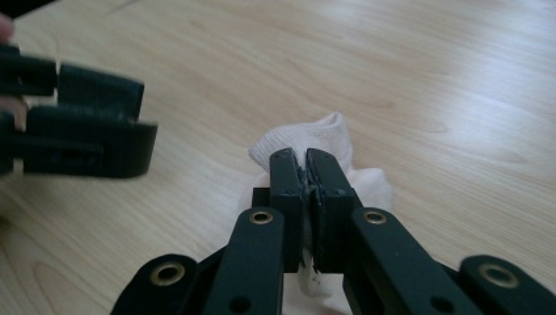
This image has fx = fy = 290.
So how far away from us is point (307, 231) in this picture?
8.7cm
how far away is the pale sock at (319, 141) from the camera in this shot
12.7cm
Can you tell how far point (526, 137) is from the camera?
20.0cm
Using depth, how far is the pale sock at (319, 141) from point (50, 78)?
13.6cm
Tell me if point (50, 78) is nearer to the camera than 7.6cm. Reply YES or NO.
NO
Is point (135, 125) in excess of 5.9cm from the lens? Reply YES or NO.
YES
